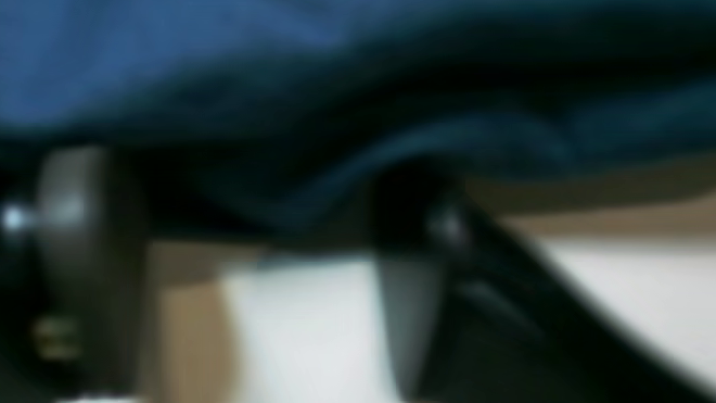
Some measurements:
* **camera range to pixel column 235, row 397:** 11cm
* **measured depth of pixel column 310, row 378:** 11cm
* **pixel column 276, row 174 camera range:** 10cm
* **which farther pixel column 493, row 163 or pixel column 58, row 231:** Pixel column 493, row 163
* **true distance pixel column 235, row 397 to pixel column 493, row 163:** 6cm
